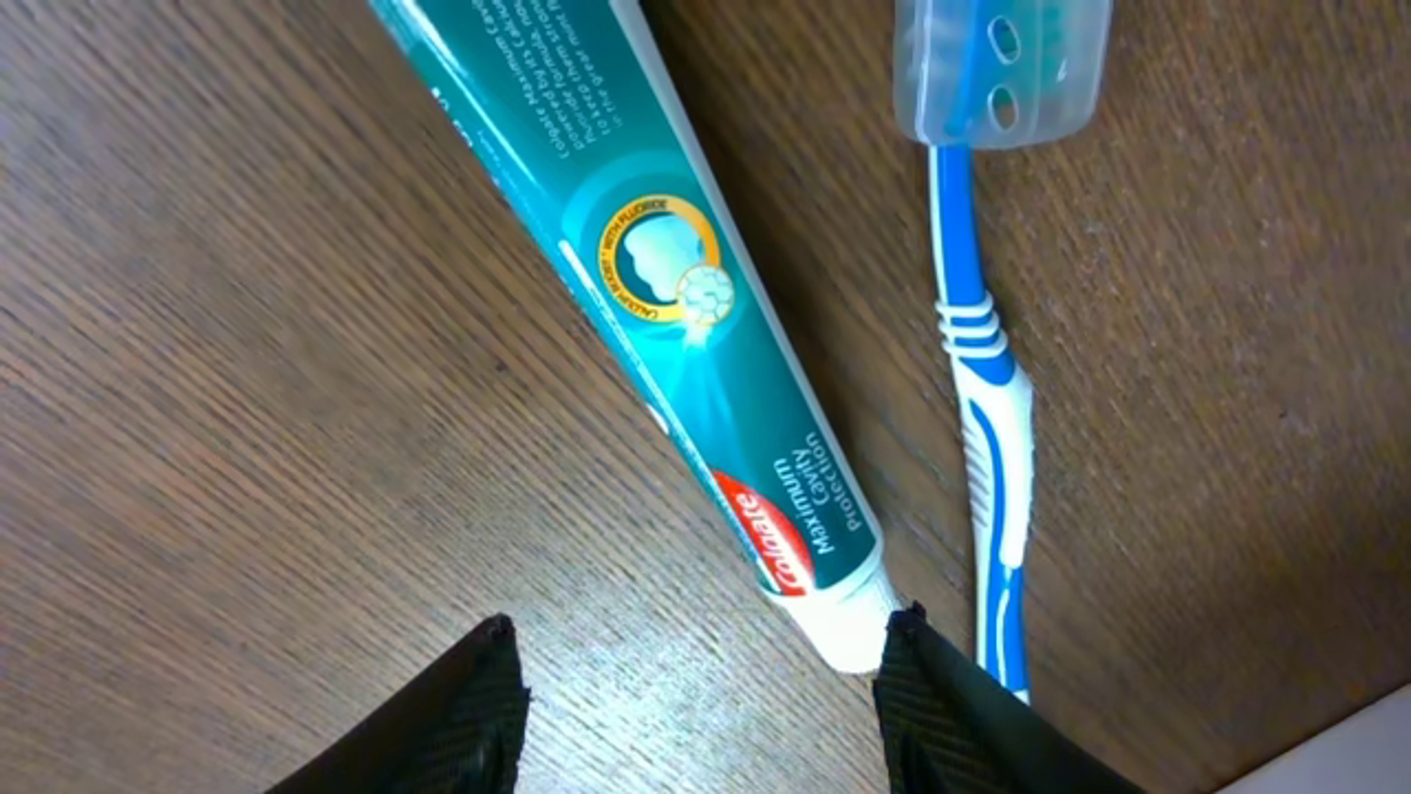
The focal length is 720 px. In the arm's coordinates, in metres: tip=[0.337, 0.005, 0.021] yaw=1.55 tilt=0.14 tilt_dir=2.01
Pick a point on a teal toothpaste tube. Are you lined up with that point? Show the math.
Teal toothpaste tube: pixel (541, 69)
Spot straight below the gripper: (678, 518)
Offset right in the image ≈ -0.016 m
Offset up in the image ≈ 0.072 m
Image right, in the arm's axes = (cos(yaw), sin(yaw)) = (cos(1.55), sin(1.55)) = (0.021, 1.000)
Image up, in the arm's axes = (-sin(yaw), cos(yaw)) = (-1.000, 0.021)
Move = offset right × image right + offset up × image up = -0.016 × (0.021, 1.000) + 0.072 × (-1.000, 0.021) = (-0.072, -0.014) m
Target = tip + move = (0.337, 0.005) + (-0.072, -0.014) = (0.265, -0.009) m
Length of the move = √((-0.072)² + (-0.014)²) = 0.073 m
Lined up (within 0.02 m)? 0.073 ≥ 0.02, so no
